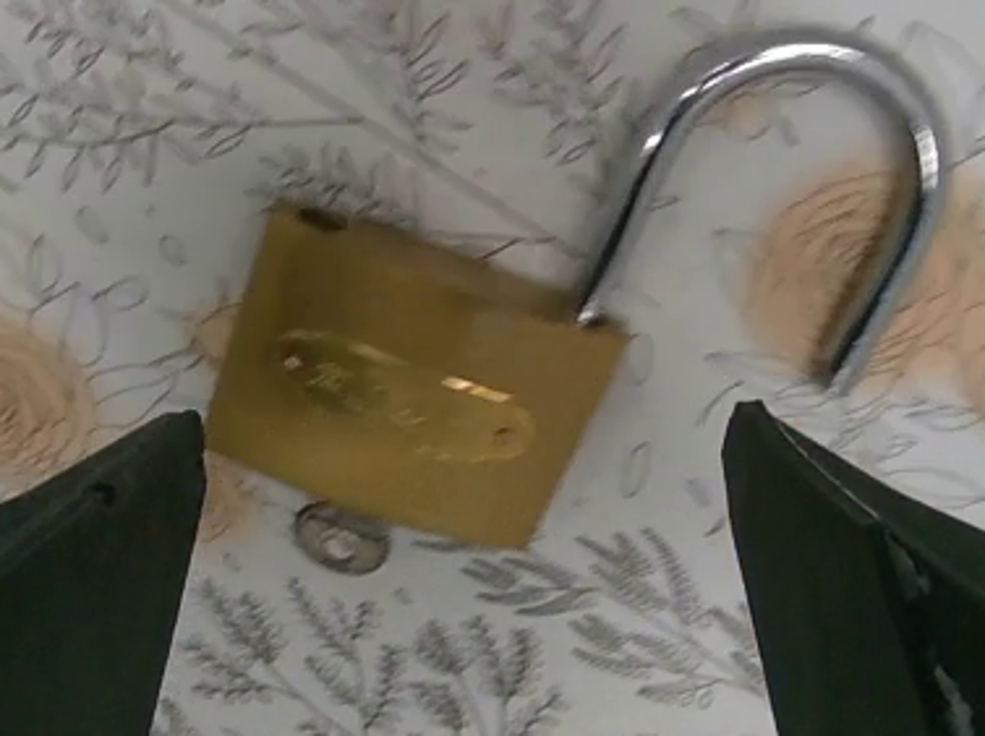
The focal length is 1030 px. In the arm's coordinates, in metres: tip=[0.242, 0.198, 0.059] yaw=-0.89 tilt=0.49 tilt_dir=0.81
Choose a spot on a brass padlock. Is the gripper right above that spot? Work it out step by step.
Brass padlock: pixel (406, 382)
Where the gripper would land: (478, 348)
Error right in the picture ≈ -0.013 m
Error up in the picture ≈ -0.007 m
Picture right, in the arm's axes = (cos(yaw), sin(yaw)) = (cos(-0.89), sin(-0.89)) = (0.629, -0.777)
Picture up, in the arm's axes = (-sin(yaw), cos(yaw)) = (0.777, 0.629)
Move = error right * picture right + error up * picture up = -0.013 * (0.629, -0.777) + (-0.007) * (0.777, 0.629) = (-0.014, 0.006) m
New position = tip + move = (0.242, 0.198) + (-0.014, 0.006) = (0.228, 0.204) m
Length of the move = sqrt((-0.014)^2 + 0.006^2) = 0.015 m
Lined up (within 0.02 m)? 0.015 < 0.02, so yes
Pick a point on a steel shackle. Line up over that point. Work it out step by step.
Steel shackle: pixel (738, 63)
Where the gripper would land: (478, 348)
Error right in the picture ≈ 0.041 m
Error up in the picture ≈ 0.046 m
Picture right, in the arm's axes = (cos(yaw), sin(yaw)) = (cos(-0.89), sin(-0.89)) = (0.629, -0.777)
Picture up, in the arm's axes = (-sin(yaw), cos(yaw)) = (0.777, 0.629)
Move = error right * picture right + error up * picture up = 0.041 * (0.629, -0.777) + 0.046 * (0.777, 0.629) = (0.062, -0.003) m
New position = tip + move = (0.242, 0.198) + (0.062, -0.003) = (0.304, 0.195) m
Length of the move = sqrt(0.062^2 + (-0.003)^2) = 0.062 m
Lined up to begin with (within 0.02 m)? 0.062 >= 0.02, so no
